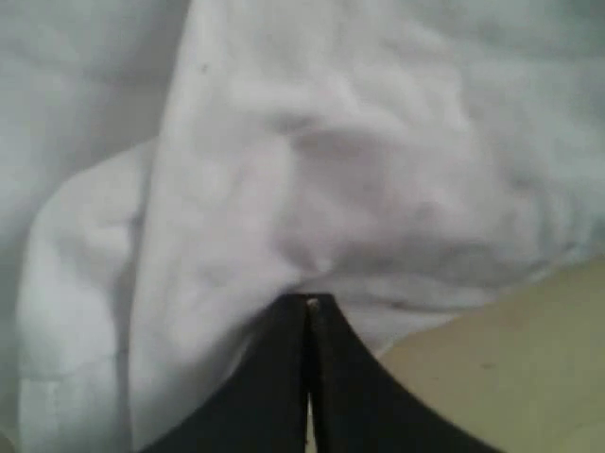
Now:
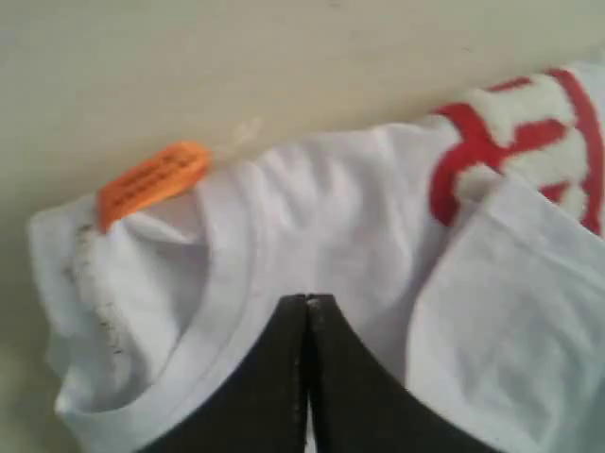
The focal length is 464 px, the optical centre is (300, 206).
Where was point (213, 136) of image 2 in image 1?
out of view
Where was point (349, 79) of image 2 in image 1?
out of view
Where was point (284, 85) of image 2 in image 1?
out of view
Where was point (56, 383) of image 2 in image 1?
out of view
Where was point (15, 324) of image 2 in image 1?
out of view
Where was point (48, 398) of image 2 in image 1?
out of view
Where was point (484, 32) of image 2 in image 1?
out of view
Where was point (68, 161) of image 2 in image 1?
out of view
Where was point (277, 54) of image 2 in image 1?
out of view
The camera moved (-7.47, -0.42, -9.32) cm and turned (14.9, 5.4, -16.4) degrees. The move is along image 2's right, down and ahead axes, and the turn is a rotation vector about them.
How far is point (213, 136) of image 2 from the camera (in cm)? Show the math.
Match in image 1: out of view, so can't triangulate
Depth by eye ~ 22.5 cm
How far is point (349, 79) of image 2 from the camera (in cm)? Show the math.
Match in image 1: out of view, so can't triangulate
Depth by eye ~ 23.7 cm
